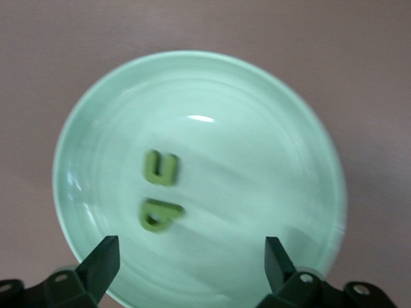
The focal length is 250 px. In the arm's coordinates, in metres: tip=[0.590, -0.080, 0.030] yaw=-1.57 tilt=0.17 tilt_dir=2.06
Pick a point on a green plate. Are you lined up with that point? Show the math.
Green plate: at (289, 148)
Going straight down, the gripper lands at: (200, 229)
Offset right in the picture ≈ 0.064 m
Offset up in the picture ≈ 0.065 m
Picture right, in the arm's axes = (cos(yaw), sin(yaw)) = (cos(-1.57), sin(-1.57)) = (0.001, -1.000)
Picture up, in the arm's axes = (-sin(yaw), cos(yaw)) = (1.000, 0.001)
Move = offset right × picture right + offset up × picture up = 0.064 × (0.001, -1.000) + 0.065 × (1.000, 0.001) = (0.065, -0.064) m
Goal = tip + move = (0.590, -0.080) + (0.065, -0.064) = (0.655, -0.144) m
Distance to move = √(0.065² + (-0.064)²) = 0.091 m
Lined up (within 0.02 m)? 0.091 ≥ 0.02, so no
